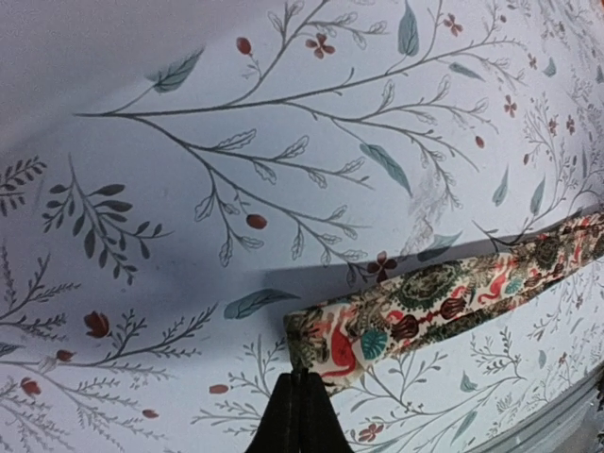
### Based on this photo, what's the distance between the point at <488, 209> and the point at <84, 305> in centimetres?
20.8 centimetres

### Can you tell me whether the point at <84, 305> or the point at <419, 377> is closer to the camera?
the point at <84, 305>

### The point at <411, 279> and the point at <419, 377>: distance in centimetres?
7.1 centimetres

